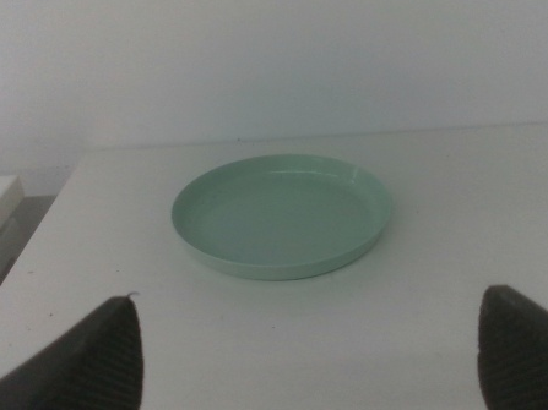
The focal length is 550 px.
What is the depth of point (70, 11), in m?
0.56
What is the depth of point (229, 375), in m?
0.33
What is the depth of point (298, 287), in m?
0.40
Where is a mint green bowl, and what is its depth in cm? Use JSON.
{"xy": [282, 216], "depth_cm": 48.2}
